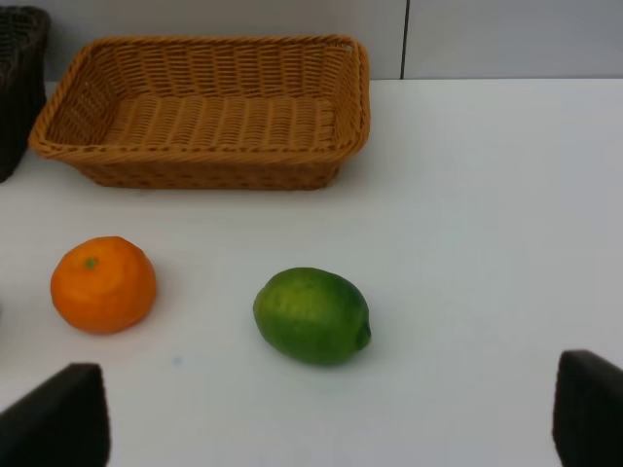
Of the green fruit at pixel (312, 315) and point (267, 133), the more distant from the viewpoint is point (267, 133).
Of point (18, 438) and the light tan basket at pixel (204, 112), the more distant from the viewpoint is the light tan basket at pixel (204, 112).
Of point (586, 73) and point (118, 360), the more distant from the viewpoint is point (586, 73).
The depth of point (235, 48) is 62 centimetres.
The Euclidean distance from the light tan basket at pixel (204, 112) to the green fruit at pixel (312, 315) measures 33 centimetres.
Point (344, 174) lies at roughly 57 centimetres from the camera.
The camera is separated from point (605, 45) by 63 centimetres.
